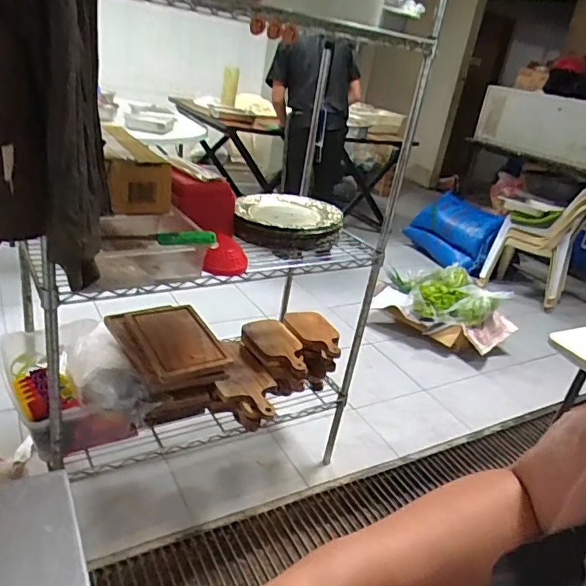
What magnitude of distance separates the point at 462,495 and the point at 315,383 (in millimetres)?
1490

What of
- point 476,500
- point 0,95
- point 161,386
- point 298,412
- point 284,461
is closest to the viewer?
point 476,500

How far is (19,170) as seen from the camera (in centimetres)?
76.5

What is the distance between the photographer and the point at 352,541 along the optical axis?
27.6cm

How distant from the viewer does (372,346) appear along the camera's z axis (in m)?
2.84

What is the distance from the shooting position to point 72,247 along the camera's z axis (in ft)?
2.81

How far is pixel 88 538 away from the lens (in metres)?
1.43

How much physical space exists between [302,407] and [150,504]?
56.8cm

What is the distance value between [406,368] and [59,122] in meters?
2.31

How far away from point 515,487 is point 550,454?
0.03 m

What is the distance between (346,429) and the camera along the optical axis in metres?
2.12

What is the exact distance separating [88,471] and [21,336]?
0.47 m

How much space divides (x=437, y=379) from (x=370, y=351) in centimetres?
37.3

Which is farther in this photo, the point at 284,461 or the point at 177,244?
the point at 284,461

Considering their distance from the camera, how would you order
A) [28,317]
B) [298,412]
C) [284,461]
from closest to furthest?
[28,317] < [298,412] < [284,461]

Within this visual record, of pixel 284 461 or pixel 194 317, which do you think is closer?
pixel 194 317

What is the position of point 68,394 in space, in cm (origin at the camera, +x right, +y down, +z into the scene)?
(-59.6, 26.9, 135.5)

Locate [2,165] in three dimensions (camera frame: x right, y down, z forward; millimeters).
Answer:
(-429, -189, 757)

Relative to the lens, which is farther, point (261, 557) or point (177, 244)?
point (261, 557)

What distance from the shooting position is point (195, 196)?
138.3 centimetres

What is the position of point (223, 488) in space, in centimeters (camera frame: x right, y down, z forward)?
(-23.7, 66.8, 175.2)

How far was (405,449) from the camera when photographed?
6.956 feet

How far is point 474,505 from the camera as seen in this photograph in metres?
0.31
